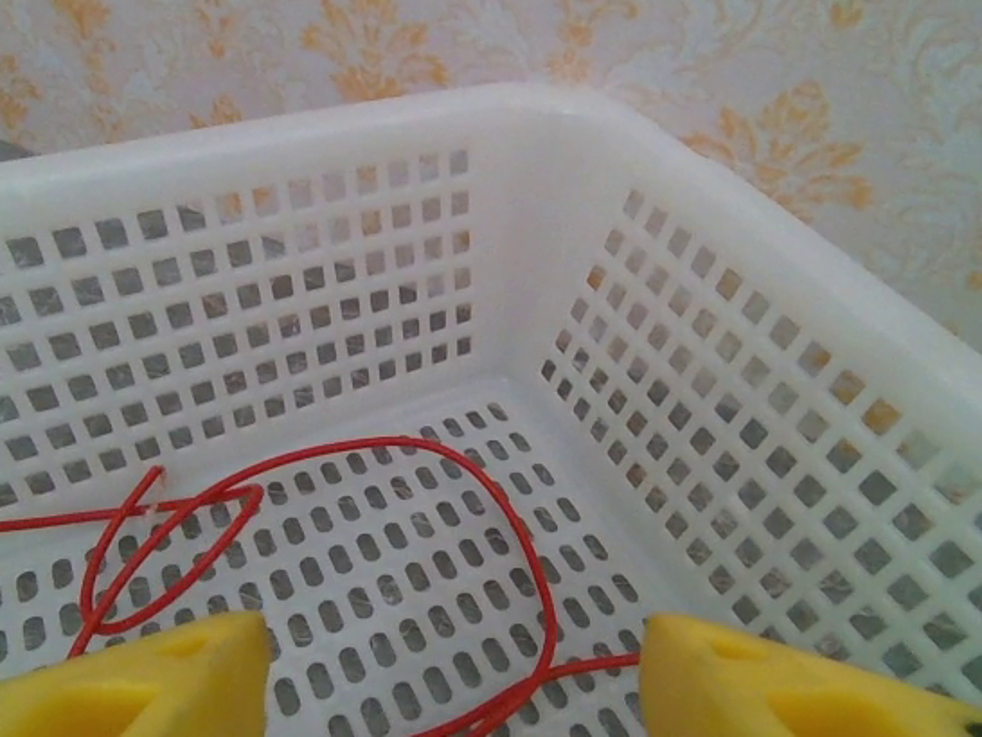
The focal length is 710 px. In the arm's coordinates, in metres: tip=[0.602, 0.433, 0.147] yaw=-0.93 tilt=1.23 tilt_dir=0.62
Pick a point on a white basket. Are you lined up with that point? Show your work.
White basket: at (322, 191)
Spot straight below the gripper: below the image
Offset right in the image ≈ -0.038 m
Offset up in the image ≈ 0.144 m
Image right, in the arm's axes = (cos(yaw), sin(yaw)) = (cos(-0.93), sin(-0.93)) = (0.598, -0.802)
Image up, in the arm's axes = (-sin(yaw), cos(yaw)) = (0.802, 0.598)
Move = offset right × image right + offset up × image up = -0.038 × (0.598, -0.802) + 0.144 × (0.802, 0.598) = (0.093, 0.117) m
Target = tip + move = (0.602, 0.433) + (0.093, 0.117) = (0.695, 0.550) m
Length of the move = √(0.093² + 0.117²) = 0.149 m
Lined up (within 0.02 m)? 0.149 ≥ 0.02, so no
